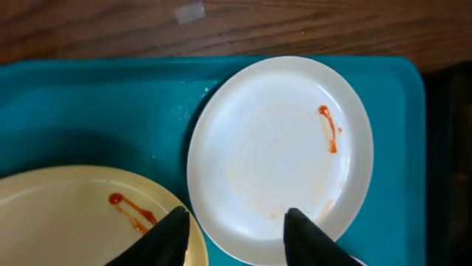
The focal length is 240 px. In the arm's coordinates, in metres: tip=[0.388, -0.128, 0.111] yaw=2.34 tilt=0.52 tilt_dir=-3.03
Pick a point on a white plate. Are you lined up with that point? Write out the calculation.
White plate: at (273, 148)
Going straight down, the gripper lands at: (196, 172)
Gap right in the image ≈ 0.077 m
Gap up in the image ≈ 0.013 m
Image right, in the arm's axes = (cos(yaw), sin(yaw)) = (cos(2.34), sin(2.34)) = (-0.696, 0.718)
Image up, in the arm's axes = (-sin(yaw), cos(yaw)) = (-0.718, -0.696)
Move = gap right * image right + gap up * image up = 0.077 * (-0.696, 0.718) + 0.013 * (-0.718, -0.696) = (-0.063, 0.046) m
Goal = tip + move = (0.388, -0.128) + (-0.063, 0.046) = (0.325, -0.082) m
Distance to move = sqrt((-0.063)^2 + 0.046^2) = 0.078 m
Lined up (within 0.02 m)? 0.078 >= 0.02, so no
